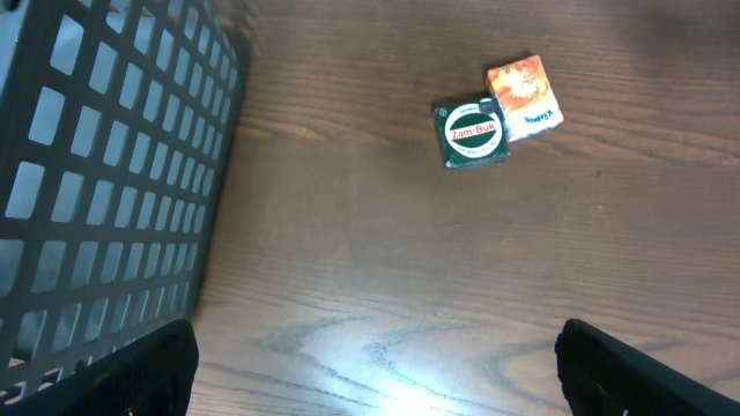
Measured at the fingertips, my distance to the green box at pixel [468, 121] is 0.317 m.
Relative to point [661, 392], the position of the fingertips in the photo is higher.
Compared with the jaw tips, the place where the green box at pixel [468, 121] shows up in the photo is higher.
